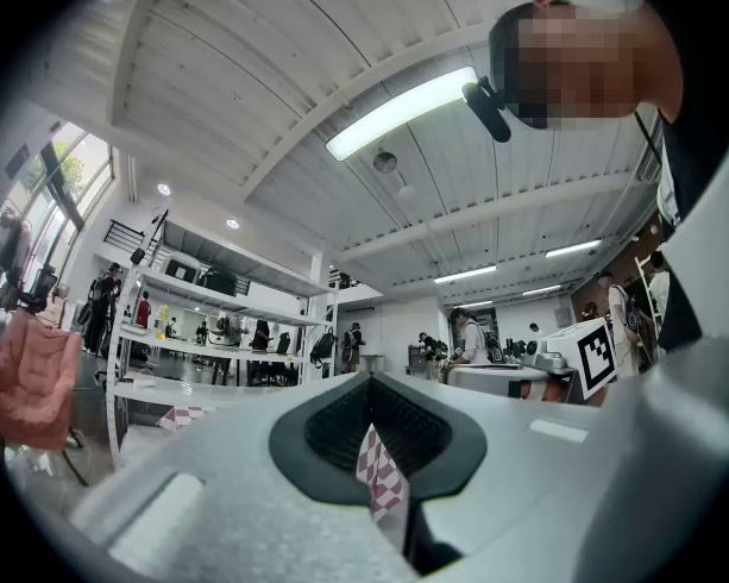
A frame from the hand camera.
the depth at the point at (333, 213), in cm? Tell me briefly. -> Somewhere near 256 cm.
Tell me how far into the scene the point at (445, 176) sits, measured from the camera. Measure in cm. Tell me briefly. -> 183 cm, roughly.
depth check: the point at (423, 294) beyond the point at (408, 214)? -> yes
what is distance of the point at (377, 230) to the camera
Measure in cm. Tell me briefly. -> Maybe 291 cm.
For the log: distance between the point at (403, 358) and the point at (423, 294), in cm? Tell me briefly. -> Around 212 cm.
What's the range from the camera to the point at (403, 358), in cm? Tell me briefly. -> About 534 cm from the camera.
